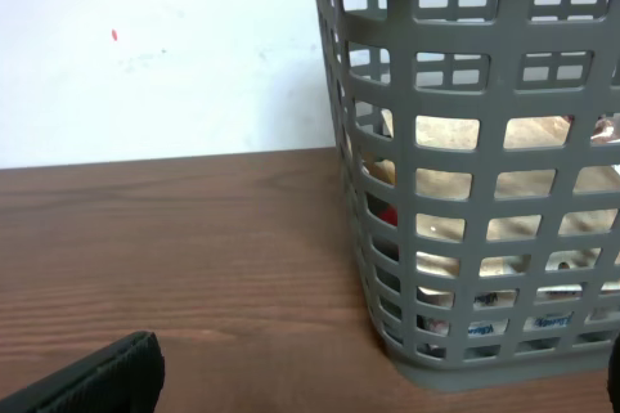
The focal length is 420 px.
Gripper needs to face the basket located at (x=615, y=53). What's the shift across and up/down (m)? right: 0.089 / up: 0.058
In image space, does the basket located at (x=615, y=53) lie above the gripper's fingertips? yes
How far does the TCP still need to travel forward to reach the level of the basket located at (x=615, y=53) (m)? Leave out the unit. 0.082
